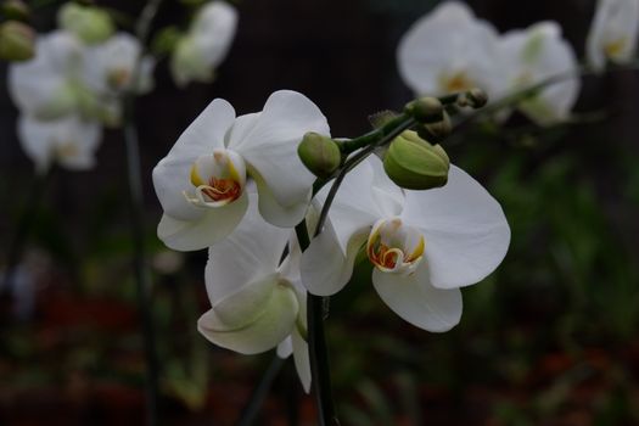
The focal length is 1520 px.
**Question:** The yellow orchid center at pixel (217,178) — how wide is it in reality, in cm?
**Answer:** 2.3 cm

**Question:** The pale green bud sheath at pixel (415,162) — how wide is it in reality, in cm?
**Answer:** 2.0 cm

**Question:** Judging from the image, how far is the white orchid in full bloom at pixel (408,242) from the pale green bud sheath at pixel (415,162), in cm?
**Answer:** 6.3 cm

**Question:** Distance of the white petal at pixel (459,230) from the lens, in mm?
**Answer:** 647 mm

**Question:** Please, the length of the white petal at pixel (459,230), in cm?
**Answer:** 5.0 cm

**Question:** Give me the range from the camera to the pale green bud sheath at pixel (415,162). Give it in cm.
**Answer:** 58.8 cm

